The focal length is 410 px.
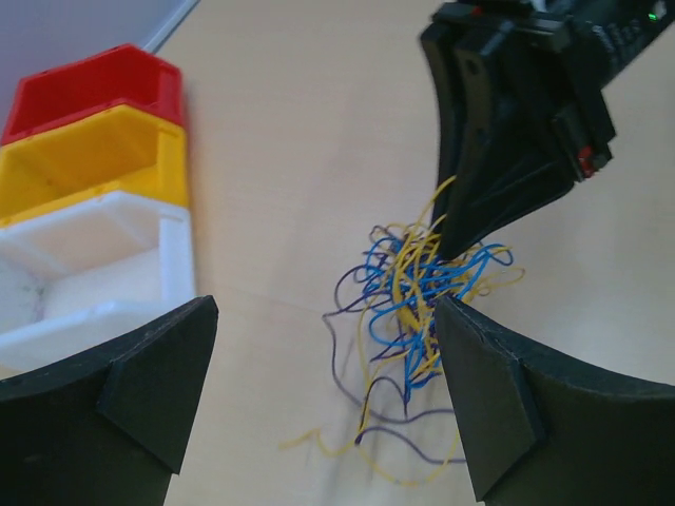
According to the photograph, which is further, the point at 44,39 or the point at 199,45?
the point at 199,45

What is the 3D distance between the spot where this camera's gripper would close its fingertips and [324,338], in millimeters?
197

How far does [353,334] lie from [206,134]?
0.32 m

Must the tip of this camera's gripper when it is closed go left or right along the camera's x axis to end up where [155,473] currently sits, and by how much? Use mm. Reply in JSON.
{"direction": "left", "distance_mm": 40}

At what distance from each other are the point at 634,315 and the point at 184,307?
322 mm

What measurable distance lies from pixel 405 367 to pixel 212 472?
16.4 centimetres

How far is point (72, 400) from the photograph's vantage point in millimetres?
71

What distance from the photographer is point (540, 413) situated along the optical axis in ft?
0.24

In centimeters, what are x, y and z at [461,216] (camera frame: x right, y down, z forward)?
(6.4, -2.2, 21.8)

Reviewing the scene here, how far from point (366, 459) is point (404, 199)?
0.751ft

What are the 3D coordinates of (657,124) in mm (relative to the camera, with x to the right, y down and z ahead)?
(300, -127, 386)

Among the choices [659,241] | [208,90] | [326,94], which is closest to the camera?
[659,241]

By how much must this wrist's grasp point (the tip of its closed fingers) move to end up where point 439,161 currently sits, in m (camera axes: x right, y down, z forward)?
(0.062, -0.071, 0.083)

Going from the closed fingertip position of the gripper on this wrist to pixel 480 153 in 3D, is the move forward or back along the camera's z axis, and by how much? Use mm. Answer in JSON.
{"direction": "forward", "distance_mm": 47}

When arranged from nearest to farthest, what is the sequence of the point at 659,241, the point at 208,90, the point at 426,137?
the point at 659,241
the point at 426,137
the point at 208,90

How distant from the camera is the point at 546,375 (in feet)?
0.25

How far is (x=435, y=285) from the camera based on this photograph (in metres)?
0.24

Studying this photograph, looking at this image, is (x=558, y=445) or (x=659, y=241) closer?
(x=558, y=445)

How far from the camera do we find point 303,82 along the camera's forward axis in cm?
51.5

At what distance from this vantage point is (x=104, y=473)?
8.0 centimetres

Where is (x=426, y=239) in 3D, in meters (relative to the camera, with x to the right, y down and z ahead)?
(0.050, -0.011, 0.240)

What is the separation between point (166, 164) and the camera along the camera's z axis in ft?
1.37

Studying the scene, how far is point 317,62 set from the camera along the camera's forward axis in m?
0.53

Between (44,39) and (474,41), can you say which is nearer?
(474,41)

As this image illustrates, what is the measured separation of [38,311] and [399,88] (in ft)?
1.47

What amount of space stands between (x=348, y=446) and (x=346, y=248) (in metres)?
0.17

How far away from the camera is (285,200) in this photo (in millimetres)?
423
